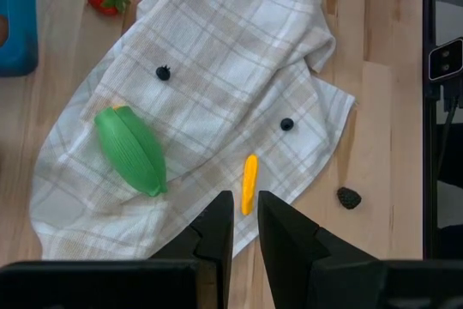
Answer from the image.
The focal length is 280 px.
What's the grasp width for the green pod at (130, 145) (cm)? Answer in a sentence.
A grasp on the green pod at (130, 145) requires a jaw opening of about 4.5 cm.

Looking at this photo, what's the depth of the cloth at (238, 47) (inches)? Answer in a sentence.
In this image, the depth of the cloth at (238, 47) is roughly 12.6 in.

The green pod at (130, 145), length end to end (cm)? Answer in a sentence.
Along its longest axis, the green pod at (130, 145) measures 8.9 cm.

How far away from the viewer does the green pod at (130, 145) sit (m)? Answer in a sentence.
The depth of the green pod at (130, 145) is 0.241 m.

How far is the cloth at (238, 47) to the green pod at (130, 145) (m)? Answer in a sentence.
The 3D distance between the cloth at (238, 47) and the green pod at (130, 145) comes to 0.172 m.

